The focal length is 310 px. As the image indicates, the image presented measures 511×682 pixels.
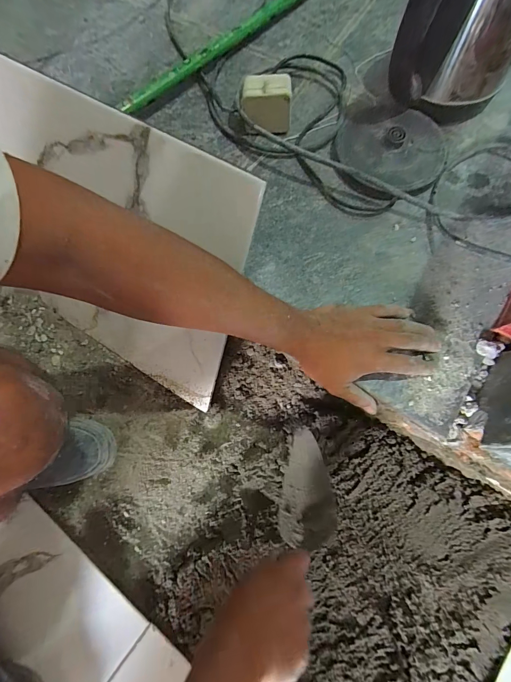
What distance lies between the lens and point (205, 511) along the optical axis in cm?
51.3

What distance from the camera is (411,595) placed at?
1.488 ft

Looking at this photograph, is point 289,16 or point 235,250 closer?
point 235,250

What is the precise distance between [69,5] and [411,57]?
62.8cm

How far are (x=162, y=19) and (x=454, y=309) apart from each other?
26.83 inches

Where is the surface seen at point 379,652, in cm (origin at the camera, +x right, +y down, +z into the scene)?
(17.3, 43.2, 43.6)

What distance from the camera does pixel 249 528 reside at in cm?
48.5

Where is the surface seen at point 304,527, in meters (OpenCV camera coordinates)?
(0.067, 0.256, 0.432)

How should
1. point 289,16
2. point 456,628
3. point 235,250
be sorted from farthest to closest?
point 289,16 > point 456,628 > point 235,250

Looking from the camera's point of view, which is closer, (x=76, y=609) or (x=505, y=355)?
(x=505, y=355)

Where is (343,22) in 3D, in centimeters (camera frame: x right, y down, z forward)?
(14.8, -54.0, 53.2)

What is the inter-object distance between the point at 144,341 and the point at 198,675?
41.7 cm

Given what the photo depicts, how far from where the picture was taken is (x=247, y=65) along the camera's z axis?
0.498 metres

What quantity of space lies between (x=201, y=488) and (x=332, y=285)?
38.8 cm

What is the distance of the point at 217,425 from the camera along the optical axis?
54.7cm

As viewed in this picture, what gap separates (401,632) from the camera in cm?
44.3

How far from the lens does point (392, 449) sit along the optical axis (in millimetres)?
505

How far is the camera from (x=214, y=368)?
0.471m

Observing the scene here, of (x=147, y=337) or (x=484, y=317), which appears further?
(x=147, y=337)

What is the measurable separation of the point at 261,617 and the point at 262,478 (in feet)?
0.696

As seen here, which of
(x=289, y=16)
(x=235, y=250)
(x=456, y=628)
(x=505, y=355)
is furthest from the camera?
(x=289, y=16)

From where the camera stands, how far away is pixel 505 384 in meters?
0.325

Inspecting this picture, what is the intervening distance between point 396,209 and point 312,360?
0.257m
